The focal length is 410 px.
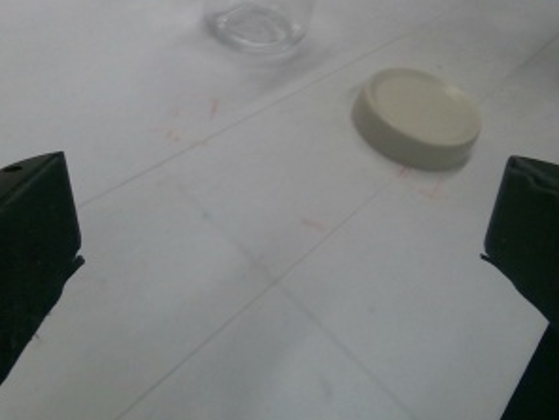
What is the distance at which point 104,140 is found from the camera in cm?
22.3

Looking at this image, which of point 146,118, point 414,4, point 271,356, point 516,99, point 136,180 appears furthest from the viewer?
point 414,4

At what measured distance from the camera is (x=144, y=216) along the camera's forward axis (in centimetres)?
19.8

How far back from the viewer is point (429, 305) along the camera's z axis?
0.670 ft

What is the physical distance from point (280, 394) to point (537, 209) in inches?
4.80

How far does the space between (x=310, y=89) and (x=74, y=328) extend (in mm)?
217

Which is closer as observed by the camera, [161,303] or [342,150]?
[161,303]

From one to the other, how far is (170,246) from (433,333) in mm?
129

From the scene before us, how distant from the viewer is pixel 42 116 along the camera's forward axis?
0.224 meters

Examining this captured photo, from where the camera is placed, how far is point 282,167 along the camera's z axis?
241 millimetres

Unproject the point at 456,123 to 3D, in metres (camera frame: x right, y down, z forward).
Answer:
(0.114, -0.056, 0.271)

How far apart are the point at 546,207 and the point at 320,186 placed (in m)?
0.167

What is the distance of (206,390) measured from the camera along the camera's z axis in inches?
6.14

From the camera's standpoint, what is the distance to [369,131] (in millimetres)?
267

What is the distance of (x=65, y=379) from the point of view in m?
0.146

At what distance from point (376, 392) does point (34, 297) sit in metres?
0.143

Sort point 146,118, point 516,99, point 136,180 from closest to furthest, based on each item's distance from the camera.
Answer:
point 136,180, point 146,118, point 516,99

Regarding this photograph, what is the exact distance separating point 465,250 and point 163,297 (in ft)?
0.538

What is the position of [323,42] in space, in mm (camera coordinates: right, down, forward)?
(36, -138, 339)

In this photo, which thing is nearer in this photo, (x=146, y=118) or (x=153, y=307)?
(x=153, y=307)

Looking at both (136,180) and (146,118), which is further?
(146,118)

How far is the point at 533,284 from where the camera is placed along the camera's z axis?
0.251ft

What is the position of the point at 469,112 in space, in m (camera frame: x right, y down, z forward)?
(0.128, -0.066, 0.282)
